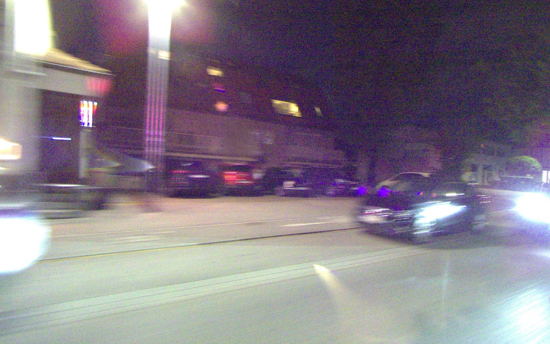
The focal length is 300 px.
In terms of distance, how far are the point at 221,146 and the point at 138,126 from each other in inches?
221

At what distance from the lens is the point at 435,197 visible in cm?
717

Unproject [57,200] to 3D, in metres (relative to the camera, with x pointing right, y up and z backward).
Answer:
(-5.59, -0.71, -7.69)

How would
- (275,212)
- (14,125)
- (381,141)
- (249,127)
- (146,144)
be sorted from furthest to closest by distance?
(249,127) > (381,141) > (146,144) > (275,212) > (14,125)

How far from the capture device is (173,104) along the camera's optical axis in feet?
64.2

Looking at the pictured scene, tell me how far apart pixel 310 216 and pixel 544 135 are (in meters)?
11.0

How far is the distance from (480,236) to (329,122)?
66.3 feet

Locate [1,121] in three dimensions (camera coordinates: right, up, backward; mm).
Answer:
(-6032, 1059, -6583)

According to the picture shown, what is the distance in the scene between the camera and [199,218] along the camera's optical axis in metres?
8.11

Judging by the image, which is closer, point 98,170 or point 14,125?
point 14,125

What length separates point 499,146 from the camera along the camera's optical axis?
4438 centimetres

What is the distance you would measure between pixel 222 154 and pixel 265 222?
42.8 feet

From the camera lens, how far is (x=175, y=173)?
1160cm

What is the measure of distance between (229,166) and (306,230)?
720 centimetres

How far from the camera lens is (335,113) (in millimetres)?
23647

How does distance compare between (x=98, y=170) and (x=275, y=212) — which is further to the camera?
(x=98, y=170)

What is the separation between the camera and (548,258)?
18.6 feet

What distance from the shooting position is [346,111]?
2164 centimetres

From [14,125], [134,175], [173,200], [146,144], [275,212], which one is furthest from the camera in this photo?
[146,144]

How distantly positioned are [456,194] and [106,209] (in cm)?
946

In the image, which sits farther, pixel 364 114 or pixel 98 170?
pixel 364 114

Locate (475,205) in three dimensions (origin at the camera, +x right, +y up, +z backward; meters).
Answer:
(5.40, -0.87, -8.12)

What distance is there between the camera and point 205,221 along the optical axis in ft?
25.4
